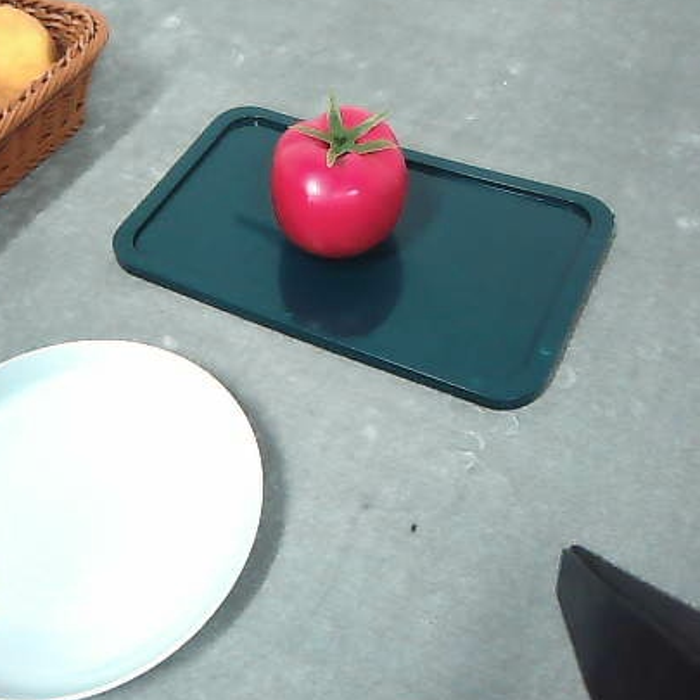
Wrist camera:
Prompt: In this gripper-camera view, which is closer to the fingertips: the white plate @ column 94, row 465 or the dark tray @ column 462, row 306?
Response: white plate

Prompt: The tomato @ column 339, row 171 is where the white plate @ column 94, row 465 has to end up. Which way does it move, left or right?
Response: right

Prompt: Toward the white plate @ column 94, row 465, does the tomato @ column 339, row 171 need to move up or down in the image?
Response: down

